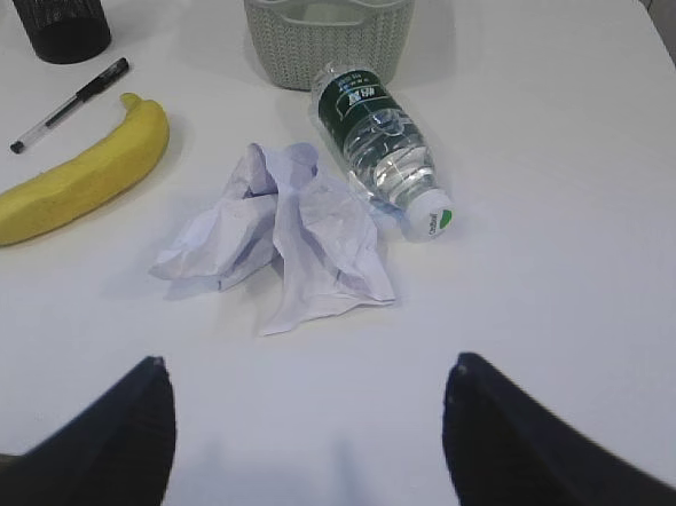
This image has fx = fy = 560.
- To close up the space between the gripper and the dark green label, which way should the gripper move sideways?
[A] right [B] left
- A
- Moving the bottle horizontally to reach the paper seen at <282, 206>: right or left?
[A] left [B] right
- A
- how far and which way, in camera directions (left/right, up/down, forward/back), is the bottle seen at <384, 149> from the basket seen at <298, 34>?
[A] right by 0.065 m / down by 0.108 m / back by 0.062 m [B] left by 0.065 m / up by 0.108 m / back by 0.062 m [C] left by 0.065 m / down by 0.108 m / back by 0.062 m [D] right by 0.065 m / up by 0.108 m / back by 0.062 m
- A
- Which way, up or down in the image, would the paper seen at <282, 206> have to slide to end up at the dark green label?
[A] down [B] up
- B
